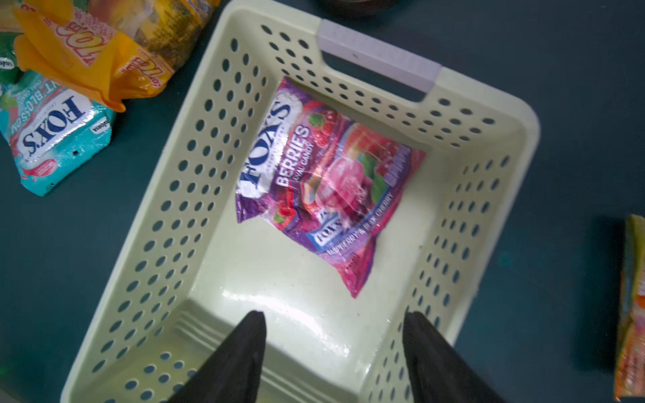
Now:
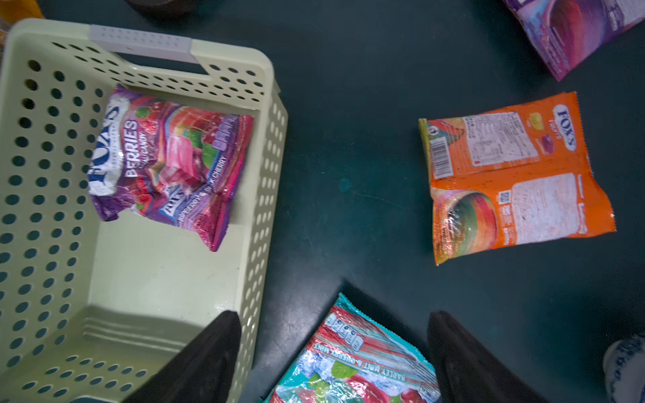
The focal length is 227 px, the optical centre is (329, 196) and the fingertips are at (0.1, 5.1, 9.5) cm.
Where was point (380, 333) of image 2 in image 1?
out of view
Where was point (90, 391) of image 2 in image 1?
out of view
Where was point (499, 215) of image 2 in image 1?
out of view
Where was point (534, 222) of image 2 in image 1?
out of view
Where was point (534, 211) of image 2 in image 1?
out of view
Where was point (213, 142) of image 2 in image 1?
[385, 175]
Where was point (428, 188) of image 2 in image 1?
[617, 298]
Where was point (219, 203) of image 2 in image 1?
[369, 243]
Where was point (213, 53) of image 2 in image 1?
[462, 90]
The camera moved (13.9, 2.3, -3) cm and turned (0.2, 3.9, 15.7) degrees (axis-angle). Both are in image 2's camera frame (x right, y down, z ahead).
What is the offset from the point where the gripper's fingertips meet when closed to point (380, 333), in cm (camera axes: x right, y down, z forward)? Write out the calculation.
Same point in image 1: out of view, so can't triangulate
Estimated depth: about 22.4 cm
Right of the camera: about 5.0 cm
Down from the camera: about 12.7 cm
Offset = (right, down, depth) - fingertips = (5.0, 12.7, 22.4) - (0.1, 5.1, 9.5) = (4.9, 7.6, 12.9) cm
Would closing now pinch that exact spot? no
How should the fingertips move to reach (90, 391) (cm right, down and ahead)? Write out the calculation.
Same point in image 1: out of view, so can't triangulate
Estimated depth: about 19.2 cm
Right of the camera: about -20.4 cm
Down from the camera: about 15.4 cm
Offset = (right, down, depth) - fingertips = (-20.4, 15.4, 19.2) - (0.1, 5.1, 9.5) = (-20.5, 10.3, 9.7) cm
Would closing now pinch that exact spot? no
